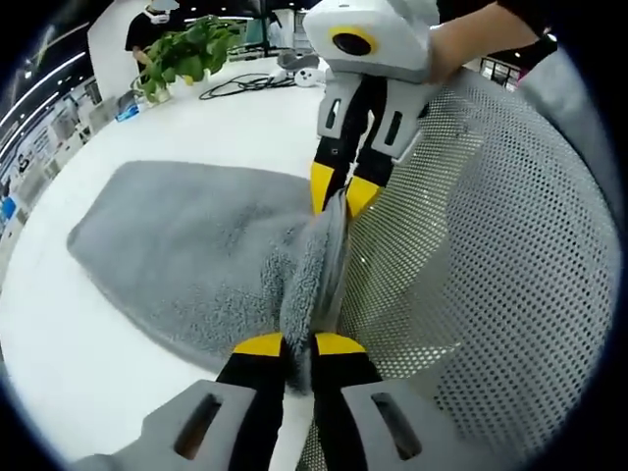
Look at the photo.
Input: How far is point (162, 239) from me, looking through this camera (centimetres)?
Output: 15.6 centimetres
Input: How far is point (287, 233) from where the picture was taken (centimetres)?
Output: 15.9 centimetres
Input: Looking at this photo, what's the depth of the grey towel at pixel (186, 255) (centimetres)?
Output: 14.9 centimetres
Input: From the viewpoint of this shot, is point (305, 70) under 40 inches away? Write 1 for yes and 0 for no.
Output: 1
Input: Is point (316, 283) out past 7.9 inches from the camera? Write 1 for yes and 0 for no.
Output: 0
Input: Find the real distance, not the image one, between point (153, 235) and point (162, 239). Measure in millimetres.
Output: 15 millimetres
